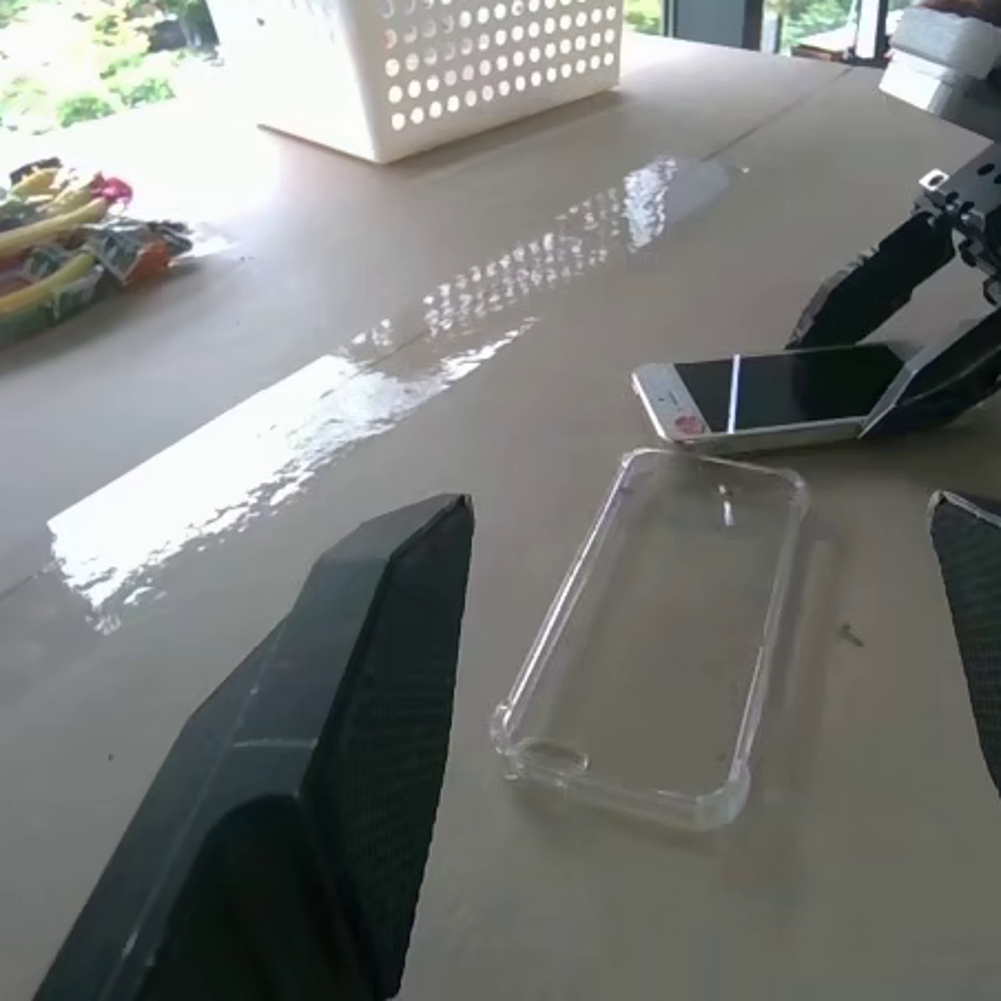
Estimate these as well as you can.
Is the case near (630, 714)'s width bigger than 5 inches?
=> no
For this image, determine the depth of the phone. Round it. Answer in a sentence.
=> The phone sits about 12 inches away.
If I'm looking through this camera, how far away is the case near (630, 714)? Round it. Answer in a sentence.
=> It's about 8 inches away.
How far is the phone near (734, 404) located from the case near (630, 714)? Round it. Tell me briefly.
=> About 5 inches apart.
